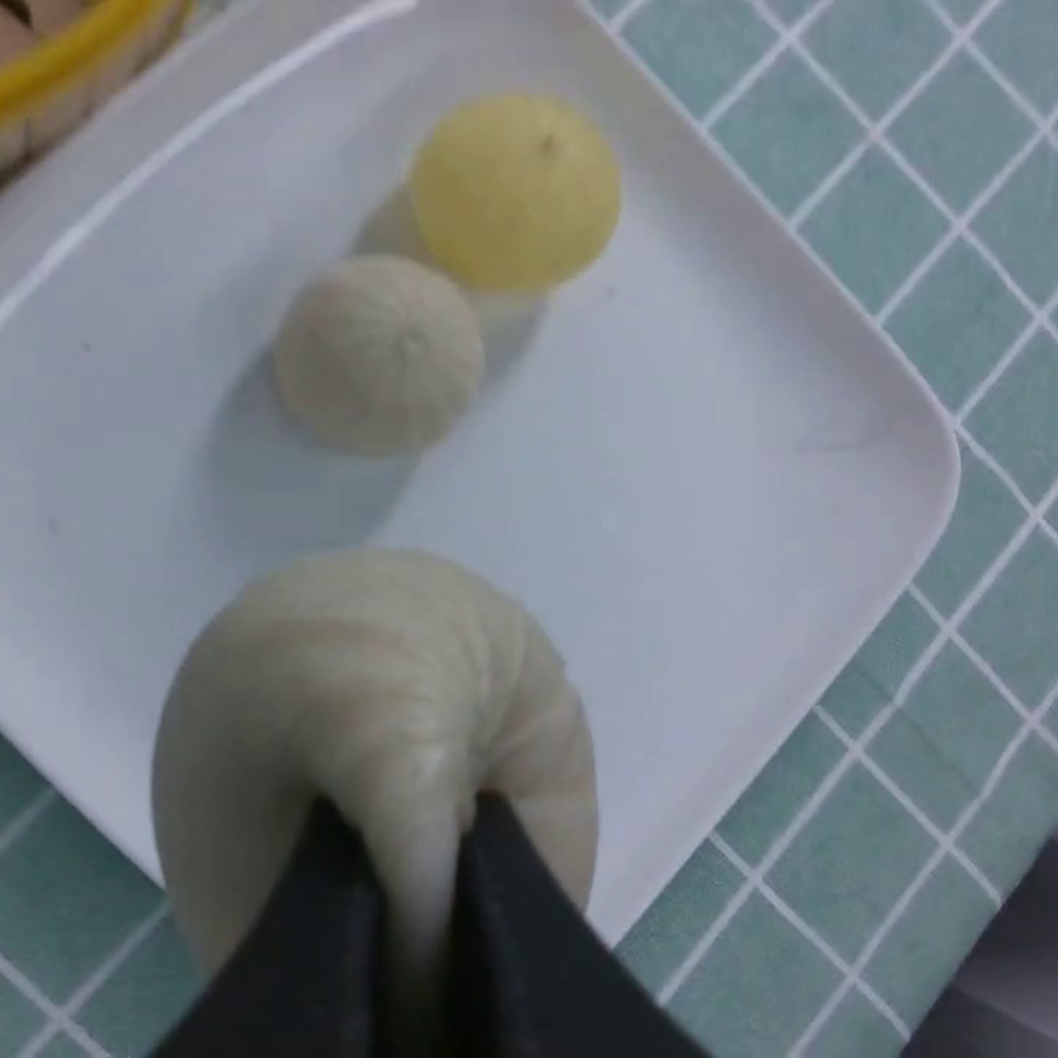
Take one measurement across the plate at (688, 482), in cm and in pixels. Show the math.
True size ≈ 23.0 cm
Opposite edges: (82, 133), (709, 830)
Size in pixels = sqrt((709 - 82)^2 + (830 - 133)^2) = 938 px
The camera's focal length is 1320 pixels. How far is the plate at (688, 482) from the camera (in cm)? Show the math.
Distance = focal length * true size / size in pixels = 1320 * 23.0 / 938 = 32.4 cm
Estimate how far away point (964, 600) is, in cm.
38.0
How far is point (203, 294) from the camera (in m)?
0.322
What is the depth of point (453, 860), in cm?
9.9
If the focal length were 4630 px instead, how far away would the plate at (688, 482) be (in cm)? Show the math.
Distance = focal length * true size / size in pixels = 4630 * 23.0 / 938 = 113.5 cm
